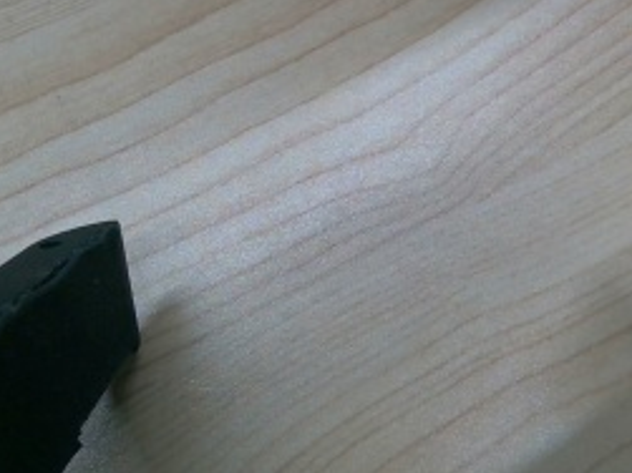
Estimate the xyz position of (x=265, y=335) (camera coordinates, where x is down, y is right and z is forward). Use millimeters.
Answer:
(18, -9, 99)

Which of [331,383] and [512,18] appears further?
[512,18]

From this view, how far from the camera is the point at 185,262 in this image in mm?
106

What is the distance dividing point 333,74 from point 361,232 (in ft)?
0.125

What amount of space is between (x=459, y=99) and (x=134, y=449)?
0.092 meters

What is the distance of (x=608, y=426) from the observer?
8.8 centimetres

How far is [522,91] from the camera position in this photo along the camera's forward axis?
11.6 centimetres

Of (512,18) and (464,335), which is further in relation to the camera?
(512,18)

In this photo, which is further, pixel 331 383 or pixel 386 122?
pixel 386 122

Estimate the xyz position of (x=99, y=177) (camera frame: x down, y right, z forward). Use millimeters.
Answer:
(-12, -43, 115)

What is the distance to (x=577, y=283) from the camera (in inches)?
3.87

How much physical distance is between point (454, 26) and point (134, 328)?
3.68 inches

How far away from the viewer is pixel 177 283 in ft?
0.344

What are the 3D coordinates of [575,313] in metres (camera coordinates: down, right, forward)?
(0.014, 0.048, 0.096)

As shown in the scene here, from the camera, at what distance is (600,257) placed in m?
0.100

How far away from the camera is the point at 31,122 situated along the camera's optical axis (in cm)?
12.2

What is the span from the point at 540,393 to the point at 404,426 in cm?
2.4

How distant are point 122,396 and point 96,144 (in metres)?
0.053

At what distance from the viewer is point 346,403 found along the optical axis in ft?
0.307

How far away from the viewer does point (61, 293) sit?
0.232ft

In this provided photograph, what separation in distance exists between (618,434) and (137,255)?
0.093 m
